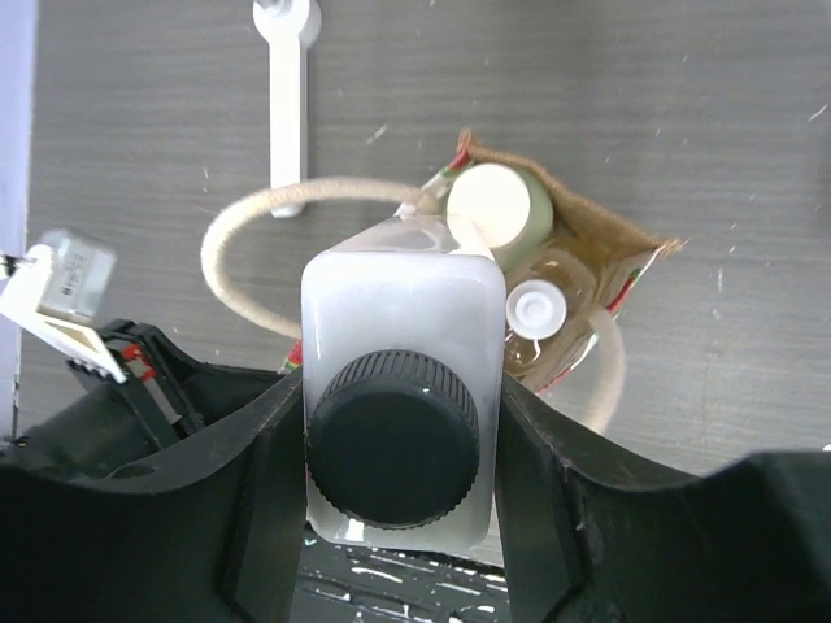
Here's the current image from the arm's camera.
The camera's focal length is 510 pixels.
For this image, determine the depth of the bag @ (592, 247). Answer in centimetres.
30
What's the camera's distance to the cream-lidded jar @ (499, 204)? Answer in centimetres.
28
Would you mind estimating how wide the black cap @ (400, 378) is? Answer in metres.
0.03
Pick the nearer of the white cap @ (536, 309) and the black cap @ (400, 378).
black cap
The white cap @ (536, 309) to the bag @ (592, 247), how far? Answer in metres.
0.08
